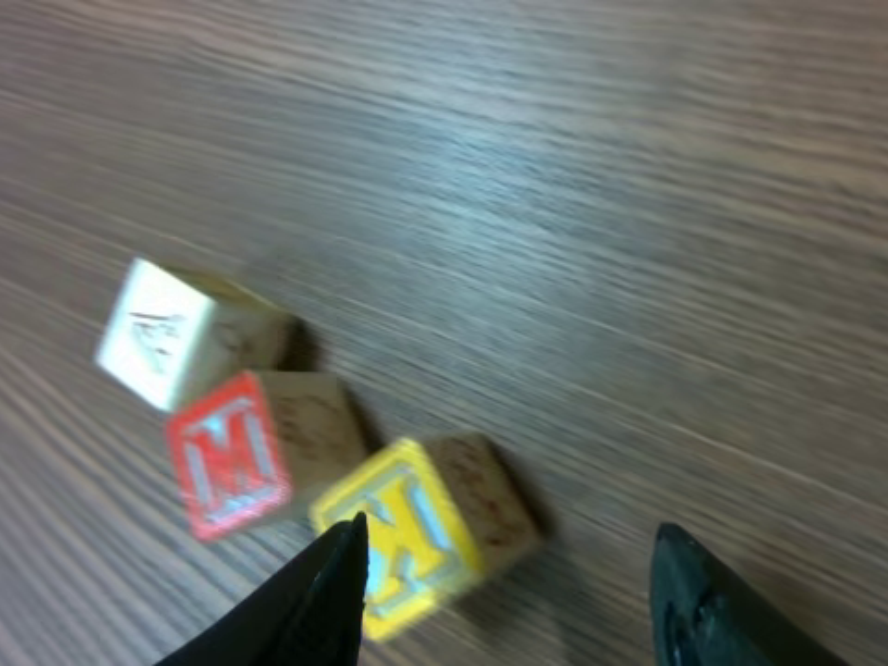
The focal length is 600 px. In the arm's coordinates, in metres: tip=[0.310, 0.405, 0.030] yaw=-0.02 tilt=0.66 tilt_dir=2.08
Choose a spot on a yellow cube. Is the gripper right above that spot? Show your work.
Yellow cube: at (417, 524)
Where the gripper would land: (574, 511)
Gap right in the image ≈ -0.023 m
Gap up in the image ≈ 0.001 m
Image right, in the arm's axes = (cos(yaw), sin(yaw)) = (cos(-0.02), sin(-0.02)) = (1.000, -0.020)
Image up, in the arm's axes = (-sin(yaw), cos(yaw)) = (0.020, 1.000)
Move = gap right × image right + gap up × image up = -0.023 × (1.000, -0.020) + 0.001 × (0.020, 1.000) = (-0.023, 0.001) m
Target = tip + move = (0.310, 0.405) + (-0.023, 0.001) = (0.287, 0.406) m
Length of the move = √((-0.023)² + 0.001²) = 0.023 m
Lined up (within 0.02 m)? 0.023 ≥ 0.02, so no
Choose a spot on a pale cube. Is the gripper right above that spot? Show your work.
Pale cube: at (165, 333)
Where the gripper would land: (574, 511)
Gap right in the image ≈ -0.094 m
Gap up in the image ≈ 0.039 m
Image right, in the arm's axes = (cos(yaw), sin(yaw)) = (cos(-0.02), sin(-0.02)) = (1.000, -0.020)
Image up, in the arm's axes = (-sin(yaw), cos(yaw)) = (0.020, 1.000)
Move = gap right × image right + gap up × image up = -0.094 × (1.000, -0.020) + 0.039 × (0.020, 1.000) = (-0.093, 0.041) m
Target = tip + move = (0.310, 0.405) + (-0.093, 0.041) = (0.217, 0.446) m
Length of the move = √((-0.093)² + 0.041²) = 0.102 m
Lined up (within 0.02 m)? 0.102 ≥ 0.02, so no
